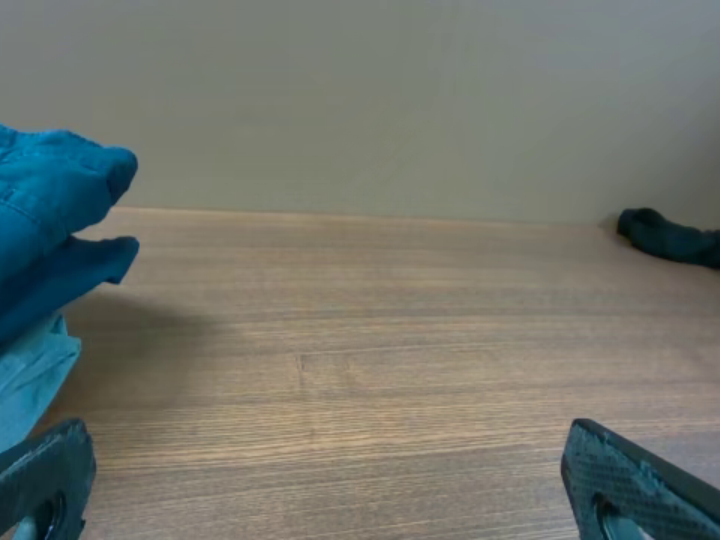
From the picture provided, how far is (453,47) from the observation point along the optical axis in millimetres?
558

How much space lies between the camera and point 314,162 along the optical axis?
59.5 cm

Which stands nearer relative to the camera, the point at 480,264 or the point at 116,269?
the point at 116,269

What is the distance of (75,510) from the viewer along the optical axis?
86 mm

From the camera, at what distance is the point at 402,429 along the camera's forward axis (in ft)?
1.094

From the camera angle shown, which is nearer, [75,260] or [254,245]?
[75,260]

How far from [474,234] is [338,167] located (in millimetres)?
198

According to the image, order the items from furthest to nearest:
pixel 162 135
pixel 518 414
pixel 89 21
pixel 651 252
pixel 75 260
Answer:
pixel 651 252
pixel 162 135
pixel 89 21
pixel 518 414
pixel 75 260

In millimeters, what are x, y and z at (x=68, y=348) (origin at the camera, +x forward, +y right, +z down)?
(308, -192, 52)

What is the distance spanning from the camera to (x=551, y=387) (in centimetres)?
39.8

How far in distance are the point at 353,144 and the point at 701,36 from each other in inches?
17.75

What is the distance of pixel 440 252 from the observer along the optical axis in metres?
0.584

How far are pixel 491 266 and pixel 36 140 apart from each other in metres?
0.460

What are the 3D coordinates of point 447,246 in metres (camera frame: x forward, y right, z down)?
(0.605, 0.106, -0.028)

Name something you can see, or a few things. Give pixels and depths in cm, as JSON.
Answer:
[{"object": "plain wall", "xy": [347, 90], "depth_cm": 55.8}]

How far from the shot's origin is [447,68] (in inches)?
22.40

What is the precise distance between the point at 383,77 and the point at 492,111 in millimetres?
149

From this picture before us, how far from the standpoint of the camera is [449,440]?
332mm
